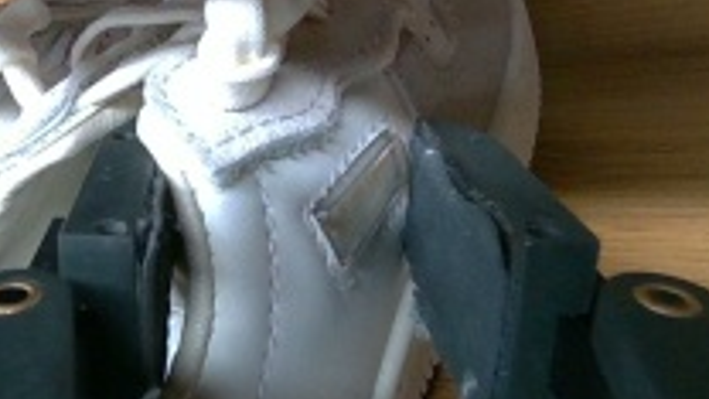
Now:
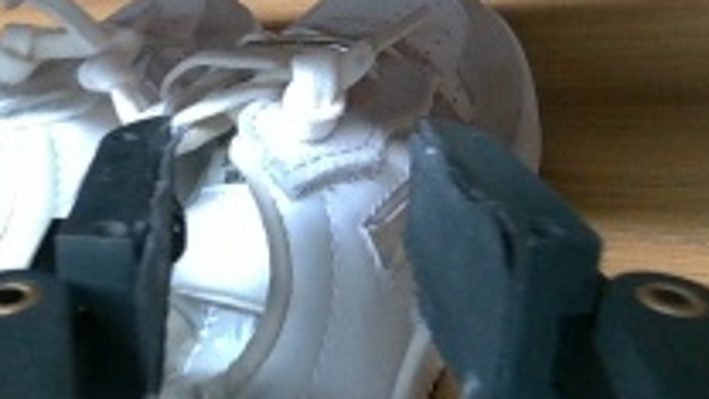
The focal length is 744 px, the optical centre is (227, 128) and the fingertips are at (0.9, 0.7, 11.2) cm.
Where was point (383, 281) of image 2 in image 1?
[340, 282]
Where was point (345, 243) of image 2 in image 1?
[288, 240]
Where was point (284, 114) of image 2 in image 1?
[200, 72]
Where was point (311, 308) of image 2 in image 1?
[245, 330]
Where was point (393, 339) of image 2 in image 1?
[361, 353]
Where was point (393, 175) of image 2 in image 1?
[350, 142]
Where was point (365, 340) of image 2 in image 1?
[323, 361]
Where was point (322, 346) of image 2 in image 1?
[262, 376]
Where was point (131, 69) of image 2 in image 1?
[29, 44]
